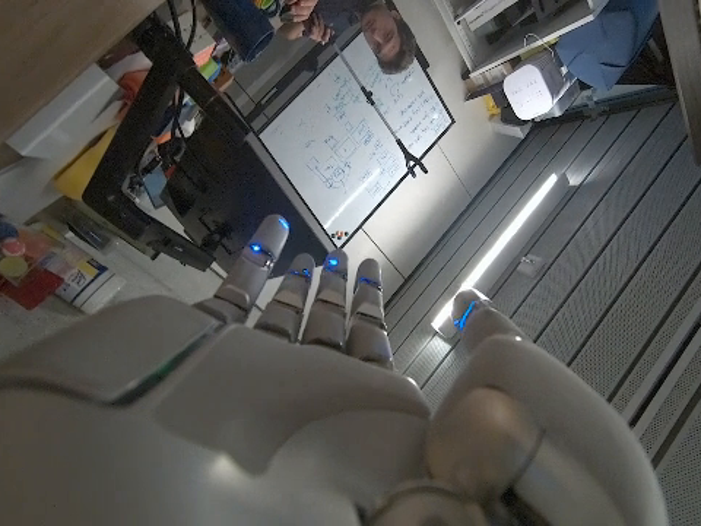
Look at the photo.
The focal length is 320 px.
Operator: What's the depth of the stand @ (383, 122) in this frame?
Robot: I'd say 2.021 m.
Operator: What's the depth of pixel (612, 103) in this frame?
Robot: I'd say 2.047 m.
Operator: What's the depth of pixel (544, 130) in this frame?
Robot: I'd say 2.503 m.
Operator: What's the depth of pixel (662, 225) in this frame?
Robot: I'd say 1.343 m.
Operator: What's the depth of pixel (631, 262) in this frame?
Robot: I'd say 1.345 m.
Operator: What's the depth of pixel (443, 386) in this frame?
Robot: I'd say 1.689 m.
